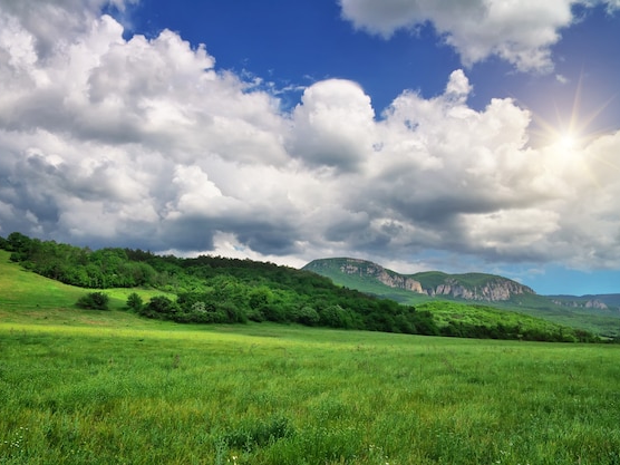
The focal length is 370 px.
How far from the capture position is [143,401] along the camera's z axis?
7966mm

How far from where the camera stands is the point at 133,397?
8372 millimetres

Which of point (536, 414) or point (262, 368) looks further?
point (262, 368)

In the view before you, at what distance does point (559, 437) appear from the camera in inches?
262

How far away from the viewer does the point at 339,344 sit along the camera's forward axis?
47078mm

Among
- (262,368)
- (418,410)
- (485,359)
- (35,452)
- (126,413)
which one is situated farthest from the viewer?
(485,359)

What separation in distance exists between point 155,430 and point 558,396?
1121cm

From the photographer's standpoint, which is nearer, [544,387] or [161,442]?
[161,442]

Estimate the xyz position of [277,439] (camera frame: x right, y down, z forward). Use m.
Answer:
(-0.55, 3.42, 5.99)

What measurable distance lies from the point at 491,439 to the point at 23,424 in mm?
7982

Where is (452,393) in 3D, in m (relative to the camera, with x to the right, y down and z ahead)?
(4.11, 4.69, 10.78)

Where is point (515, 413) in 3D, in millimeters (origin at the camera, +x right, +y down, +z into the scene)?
(4755, 4209, 8661)

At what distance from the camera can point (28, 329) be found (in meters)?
39.9

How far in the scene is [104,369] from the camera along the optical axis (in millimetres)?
12796

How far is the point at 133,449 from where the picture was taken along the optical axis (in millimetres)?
5303

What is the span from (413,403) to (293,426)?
3.94 m

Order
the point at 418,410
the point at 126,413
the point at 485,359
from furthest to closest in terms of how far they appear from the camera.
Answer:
the point at 485,359, the point at 418,410, the point at 126,413

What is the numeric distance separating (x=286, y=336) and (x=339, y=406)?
64.7 metres

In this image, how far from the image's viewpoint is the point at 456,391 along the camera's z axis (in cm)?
1111

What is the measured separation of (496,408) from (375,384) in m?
3.81

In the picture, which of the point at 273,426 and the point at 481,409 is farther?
the point at 481,409

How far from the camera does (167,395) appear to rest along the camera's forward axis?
28.9 feet

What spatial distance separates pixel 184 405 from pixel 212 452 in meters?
3.07
